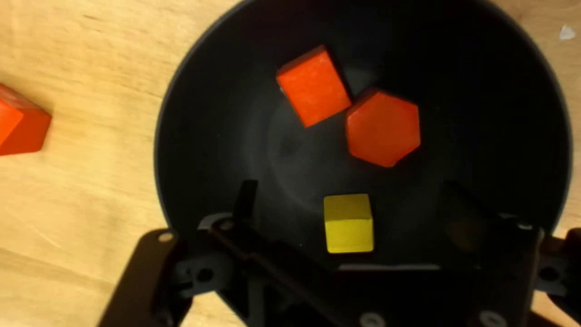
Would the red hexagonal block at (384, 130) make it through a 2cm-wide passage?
no
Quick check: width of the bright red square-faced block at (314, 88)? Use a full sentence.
Width-wise, the bright red square-faced block at (314, 88) comes in at 2.8cm.
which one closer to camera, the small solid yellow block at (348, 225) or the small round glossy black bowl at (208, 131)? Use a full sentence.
Between the small solid yellow block at (348, 225) and the small round glossy black bowl at (208, 131), the one more in the foreground is the small round glossy black bowl.
